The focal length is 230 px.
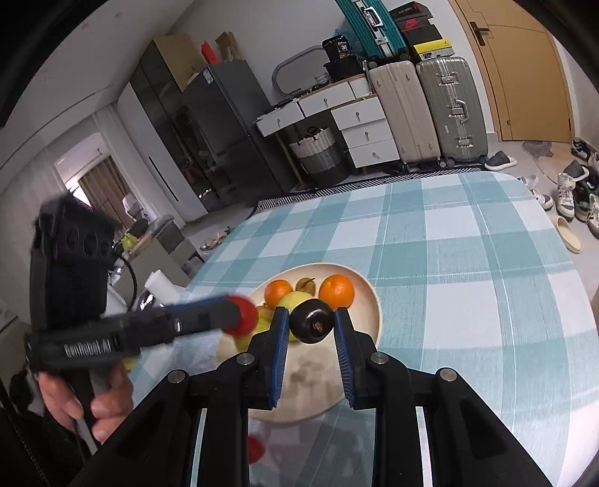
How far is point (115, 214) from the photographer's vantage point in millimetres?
3255

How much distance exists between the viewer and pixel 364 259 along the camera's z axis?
28.9 cm

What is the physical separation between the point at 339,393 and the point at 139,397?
1.090 ft

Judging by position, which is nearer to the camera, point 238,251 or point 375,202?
point 375,202

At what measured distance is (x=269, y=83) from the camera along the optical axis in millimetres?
1886

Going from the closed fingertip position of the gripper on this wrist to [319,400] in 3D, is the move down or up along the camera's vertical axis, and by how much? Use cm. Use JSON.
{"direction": "down", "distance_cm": 8.5}

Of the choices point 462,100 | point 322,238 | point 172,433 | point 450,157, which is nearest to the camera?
point 172,433

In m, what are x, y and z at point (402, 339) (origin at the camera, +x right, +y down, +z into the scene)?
(0.082, 0.072, 0.184)

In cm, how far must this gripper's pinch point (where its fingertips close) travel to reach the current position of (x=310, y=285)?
13.4

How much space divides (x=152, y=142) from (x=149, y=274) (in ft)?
8.232

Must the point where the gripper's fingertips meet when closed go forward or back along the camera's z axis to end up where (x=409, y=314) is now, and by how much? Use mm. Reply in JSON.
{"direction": "forward", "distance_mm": 72}

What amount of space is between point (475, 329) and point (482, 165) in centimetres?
163.7

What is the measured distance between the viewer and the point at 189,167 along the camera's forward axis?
2568 mm

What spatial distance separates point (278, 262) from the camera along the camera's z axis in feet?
1.211

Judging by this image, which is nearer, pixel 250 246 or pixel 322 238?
pixel 322 238

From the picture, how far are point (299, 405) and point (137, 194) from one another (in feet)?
12.150

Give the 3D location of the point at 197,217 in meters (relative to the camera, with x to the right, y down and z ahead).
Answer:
(-1.725, -0.644, 3.196)

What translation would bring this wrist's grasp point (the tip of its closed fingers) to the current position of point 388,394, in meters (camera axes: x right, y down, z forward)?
(0.022, 0.004, -0.072)

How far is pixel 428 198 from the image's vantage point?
0.324 metres

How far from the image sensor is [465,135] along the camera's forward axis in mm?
1130

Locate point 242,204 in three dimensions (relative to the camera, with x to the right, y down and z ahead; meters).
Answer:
(-0.889, -0.722, 2.871)

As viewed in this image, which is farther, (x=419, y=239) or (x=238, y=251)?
(x=238, y=251)

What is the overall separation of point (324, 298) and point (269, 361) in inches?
6.34

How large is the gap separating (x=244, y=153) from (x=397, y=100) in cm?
151.8

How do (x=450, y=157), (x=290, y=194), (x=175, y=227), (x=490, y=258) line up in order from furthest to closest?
(x=290, y=194), (x=175, y=227), (x=450, y=157), (x=490, y=258)

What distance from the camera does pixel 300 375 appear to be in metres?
0.201

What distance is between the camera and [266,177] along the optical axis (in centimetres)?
219.8
